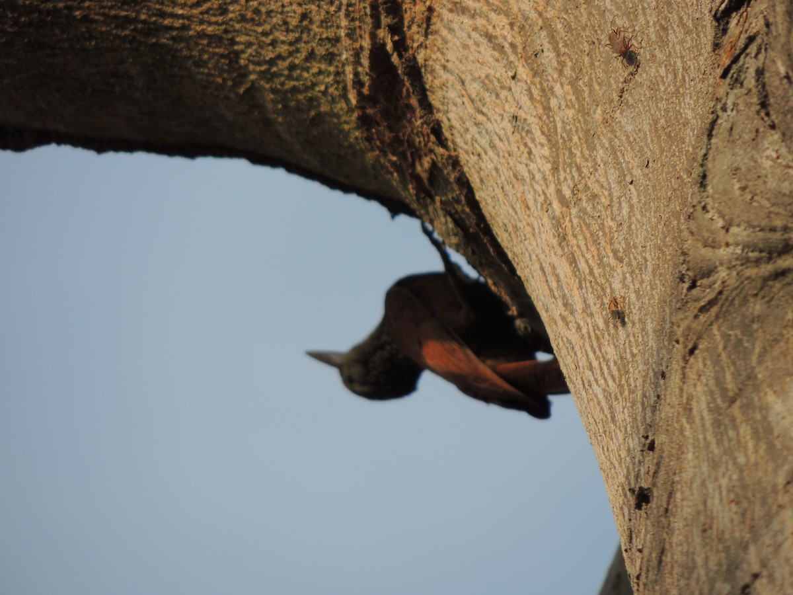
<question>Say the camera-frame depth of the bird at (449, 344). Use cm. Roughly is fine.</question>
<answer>71</answer>
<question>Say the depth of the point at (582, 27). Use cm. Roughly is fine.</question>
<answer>50</answer>
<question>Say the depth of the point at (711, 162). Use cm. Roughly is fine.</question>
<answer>43</answer>
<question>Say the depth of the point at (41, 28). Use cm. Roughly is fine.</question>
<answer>60</answer>
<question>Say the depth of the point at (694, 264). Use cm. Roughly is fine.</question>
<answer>43</answer>
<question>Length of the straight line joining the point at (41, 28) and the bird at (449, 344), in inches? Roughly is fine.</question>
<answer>10</answer>
